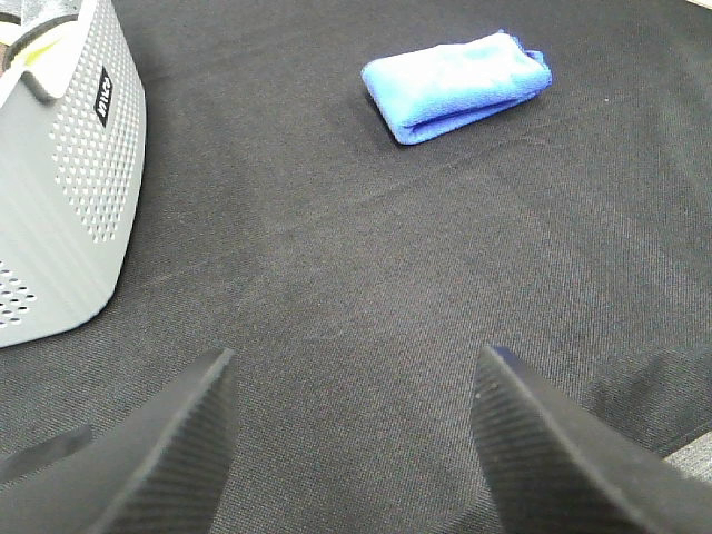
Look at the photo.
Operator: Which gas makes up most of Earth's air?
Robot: Nitrogen makes up most of Earth's air.
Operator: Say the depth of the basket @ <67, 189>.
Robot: 37.7 cm.
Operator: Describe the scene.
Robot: A folded blue cloth lies on a dark fabric surface, and a light grey perforated basket with something inside stands at the left. Two dark gripper fingers reach in from the bottom of the view.
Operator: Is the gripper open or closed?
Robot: The gripper is open.
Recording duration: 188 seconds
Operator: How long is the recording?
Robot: The recording is 188 seconds long.
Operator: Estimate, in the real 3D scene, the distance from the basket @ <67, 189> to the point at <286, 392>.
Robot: 20.4 cm.
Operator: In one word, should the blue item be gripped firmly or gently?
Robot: Gently
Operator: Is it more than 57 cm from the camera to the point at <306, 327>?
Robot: No.
